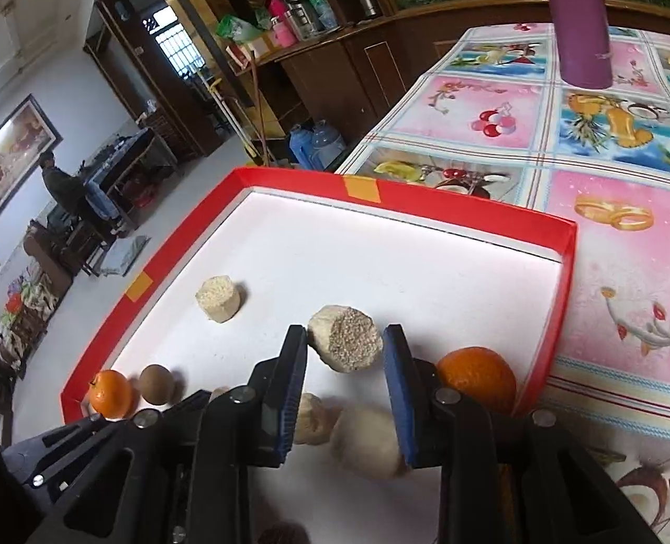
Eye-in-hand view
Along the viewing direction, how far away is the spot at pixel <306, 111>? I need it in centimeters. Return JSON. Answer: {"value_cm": 189.1}
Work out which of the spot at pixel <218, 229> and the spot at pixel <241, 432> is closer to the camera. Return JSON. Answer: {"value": "spot at pixel <241, 432>"}
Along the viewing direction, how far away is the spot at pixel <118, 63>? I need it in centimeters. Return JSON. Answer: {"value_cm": 290.2}
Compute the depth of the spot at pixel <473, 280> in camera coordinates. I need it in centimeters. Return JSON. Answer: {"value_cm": 14.0}
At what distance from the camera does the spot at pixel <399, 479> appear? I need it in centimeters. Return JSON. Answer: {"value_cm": 10.1}
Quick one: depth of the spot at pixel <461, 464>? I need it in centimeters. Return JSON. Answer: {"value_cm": 5.6}
